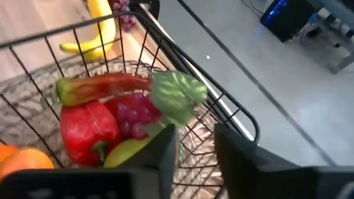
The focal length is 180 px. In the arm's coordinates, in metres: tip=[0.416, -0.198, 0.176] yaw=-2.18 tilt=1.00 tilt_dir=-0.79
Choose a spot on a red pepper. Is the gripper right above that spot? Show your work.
Red pepper: at (88, 130)
Where the gripper would land: (155, 182)
Error right in the picture: about -0.086 m
Error up in the picture: about 0.036 m
Picture right, in the arm's axes = (cos(yaw), sin(yaw)) = (cos(-2.18), sin(-2.18)) = (-0.572, -0.820)
Picture up, in the arm's axes = (-sin(yaw), cos(yaw)) = (0.820, -0.572)
Move = error right * picture right + error up * picture up = -0.086 * (-0.572, -0.820) + 0.036 * (0.820, -0.572) = (0.079, 0.050) m
Target = tip + move = (0.416, -0.198) + (0.079, 0.050) = (0.495, -0.148) m
Distance to move = sqrt(0.079^2 + 0.050^2) = 0.093 m
Lined up (within 0.02 m)? 0.093 >= 0.02, so no
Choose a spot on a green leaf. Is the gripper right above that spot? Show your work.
Green leaf: at (177, 97)
Where the gripper would land: (155, 182)
Error right in the picture: about -0.009 m, after correcting for the viewing angle (in raw pixels, the point is right of the landing spot)
Error up in the picture: about 0.033 m
Picture right, in the arm's axes = (cos(yaw), sin(yaw)) = (cos(-2.18), sin(-2.18)) = (-0.572, -0.820)
Picture up, in the arm's axes = (-sin(yaw), cos(yaw)) = (0.820, -0.572)
Move = error right * picture right + error up * picture up = -0.009 * (-0.572, -0.820) + 0.033 * (0.820, -0.572) = (0.032, -0.011) m
Target = tip + move = (0.416, -0.198) + (0.032, -0.011) = (0.448, -0.209) m
Distance to move = sqrt(0.032^2 + (-0.011)^2) = 0.034 m
Lined up (within 0.02 m)? 0.034 >= 0.02, so no
